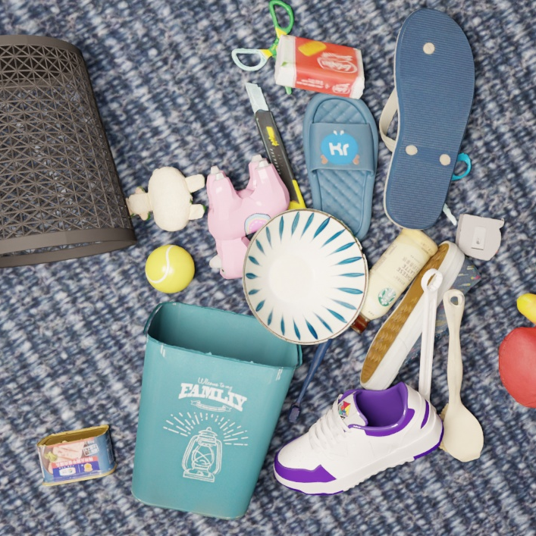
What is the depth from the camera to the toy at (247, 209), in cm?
93.2
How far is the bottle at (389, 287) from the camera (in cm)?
96.2
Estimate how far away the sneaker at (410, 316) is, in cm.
96.0
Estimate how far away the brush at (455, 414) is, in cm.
94.6
